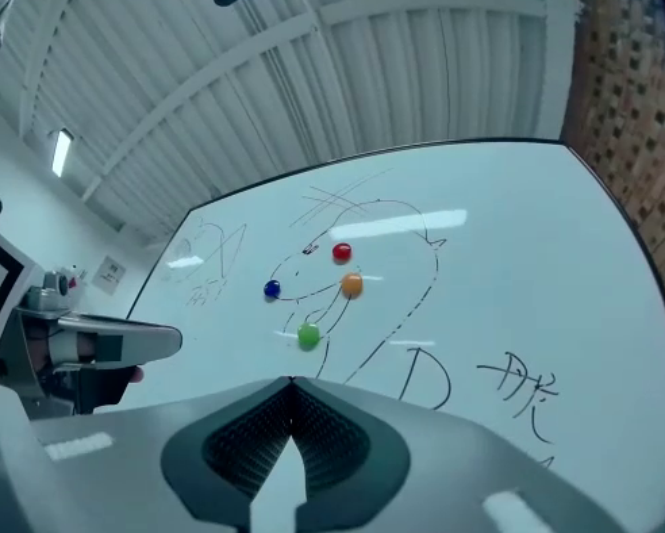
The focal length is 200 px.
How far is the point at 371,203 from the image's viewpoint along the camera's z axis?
0.365 m

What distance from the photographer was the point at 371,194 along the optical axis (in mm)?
381

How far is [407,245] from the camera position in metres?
0.292

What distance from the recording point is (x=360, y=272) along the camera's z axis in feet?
0.952

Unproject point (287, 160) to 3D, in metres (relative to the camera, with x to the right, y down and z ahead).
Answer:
(-0.381, -0.960, 1.707)

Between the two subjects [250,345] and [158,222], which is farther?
[158,222]

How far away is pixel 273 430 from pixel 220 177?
2380mm

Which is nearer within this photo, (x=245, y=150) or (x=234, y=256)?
(x=234, y=256)

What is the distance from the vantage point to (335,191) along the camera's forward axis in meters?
0.421

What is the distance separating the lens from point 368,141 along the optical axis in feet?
4.909

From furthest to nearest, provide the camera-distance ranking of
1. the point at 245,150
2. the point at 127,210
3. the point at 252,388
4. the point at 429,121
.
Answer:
1. the point at 127,210
2. the point at 245,150
3. the point at 429,121
4. the point at 252,388

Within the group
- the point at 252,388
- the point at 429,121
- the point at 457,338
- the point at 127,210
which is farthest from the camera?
the point at 127,210

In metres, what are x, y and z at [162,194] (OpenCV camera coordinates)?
(-2.206, -1.019, 2.096)

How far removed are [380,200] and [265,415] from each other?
36.1 cm

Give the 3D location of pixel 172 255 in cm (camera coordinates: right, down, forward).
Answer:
(-51.3, -4.5, 54.0)

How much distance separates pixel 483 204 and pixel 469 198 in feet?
0.082

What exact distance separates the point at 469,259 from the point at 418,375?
0.524 ft

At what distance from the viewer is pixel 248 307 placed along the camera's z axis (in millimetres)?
315

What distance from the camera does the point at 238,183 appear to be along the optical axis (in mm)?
1953

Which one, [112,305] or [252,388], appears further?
[112,305]

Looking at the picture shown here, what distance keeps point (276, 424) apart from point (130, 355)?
0.115 metres

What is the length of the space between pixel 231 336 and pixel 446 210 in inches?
15.52

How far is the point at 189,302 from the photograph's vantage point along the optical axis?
374 millimetres
